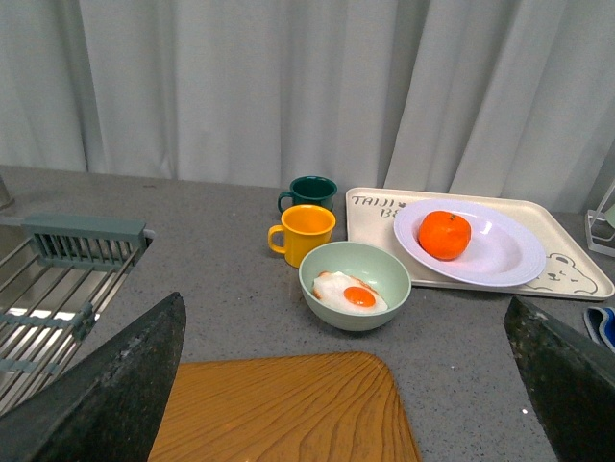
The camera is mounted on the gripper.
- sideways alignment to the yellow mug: left by 0.6 inches
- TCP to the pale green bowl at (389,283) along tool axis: 12.5 inches
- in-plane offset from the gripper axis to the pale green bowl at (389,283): right by 3.8 inches, then down by 9.1 inches
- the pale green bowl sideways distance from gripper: right by 3.8 inches
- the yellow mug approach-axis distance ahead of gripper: 14.7 inches
